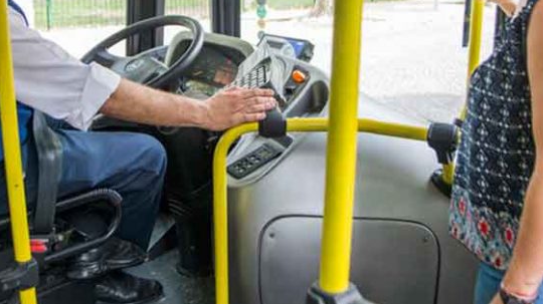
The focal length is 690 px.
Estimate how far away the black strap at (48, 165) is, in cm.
153.3
